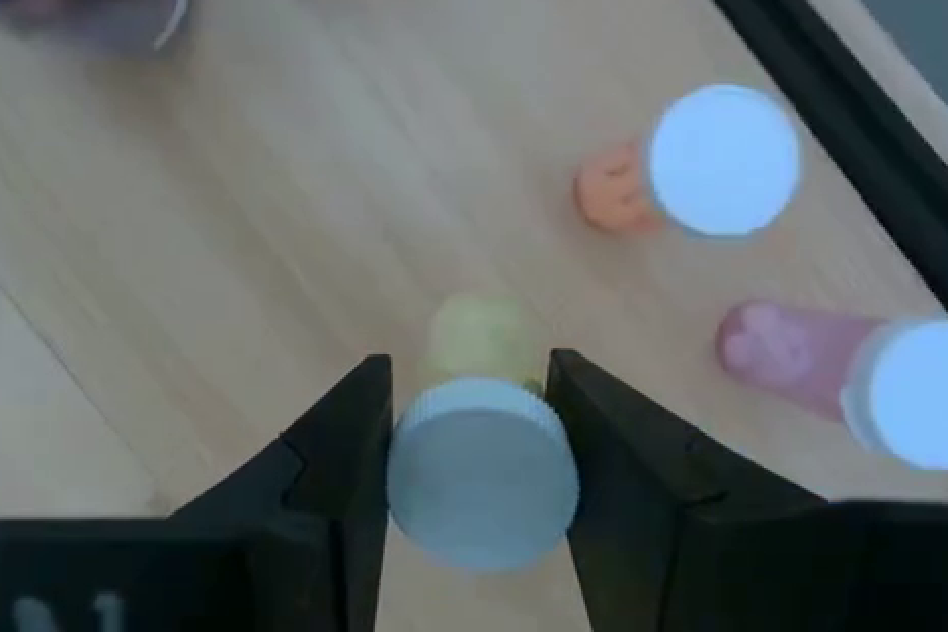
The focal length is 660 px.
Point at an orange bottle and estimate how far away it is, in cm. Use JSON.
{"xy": [616, 193], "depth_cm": 16.6}
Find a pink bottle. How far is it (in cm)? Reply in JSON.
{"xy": [776, 343], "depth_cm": 15.8}
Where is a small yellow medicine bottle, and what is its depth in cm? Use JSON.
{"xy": [483, 333], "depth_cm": 14.8}
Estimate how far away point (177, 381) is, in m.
0.18
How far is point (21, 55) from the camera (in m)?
0.17
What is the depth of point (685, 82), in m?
0.17
